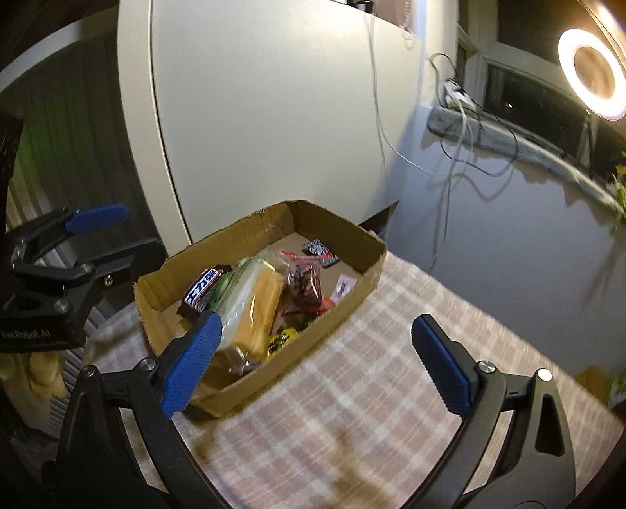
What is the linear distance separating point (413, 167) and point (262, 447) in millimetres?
732

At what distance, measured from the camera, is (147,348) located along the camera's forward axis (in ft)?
0.703

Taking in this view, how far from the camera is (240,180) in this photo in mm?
328

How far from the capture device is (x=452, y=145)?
0.521 m

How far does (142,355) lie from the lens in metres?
0.206

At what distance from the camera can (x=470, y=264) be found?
62.0 cm

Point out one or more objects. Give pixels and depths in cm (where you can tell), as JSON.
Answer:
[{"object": "red packet", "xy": [305, 281], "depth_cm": 23.0}, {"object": "small black packet", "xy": [319, 250]}, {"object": "shallow cardboard box", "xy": [354, 304]}, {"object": "brown chocolate bar", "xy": [202, 291], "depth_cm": 22.6}]

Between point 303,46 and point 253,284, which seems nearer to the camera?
point 253,284

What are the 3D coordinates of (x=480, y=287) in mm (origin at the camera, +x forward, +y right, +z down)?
(613, 512, 122)

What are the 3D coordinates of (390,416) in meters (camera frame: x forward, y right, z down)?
(0.178, 0.071, 0.158)

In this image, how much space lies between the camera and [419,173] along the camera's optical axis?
64.4 centimetres

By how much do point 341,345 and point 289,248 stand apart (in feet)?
0.538

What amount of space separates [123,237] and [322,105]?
0.419 meters

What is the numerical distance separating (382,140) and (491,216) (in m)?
0.356

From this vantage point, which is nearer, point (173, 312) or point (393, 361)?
point (393, 361)

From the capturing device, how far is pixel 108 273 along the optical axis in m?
0.082

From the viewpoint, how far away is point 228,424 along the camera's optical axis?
0.545 feet

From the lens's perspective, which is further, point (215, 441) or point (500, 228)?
point (500, 228)
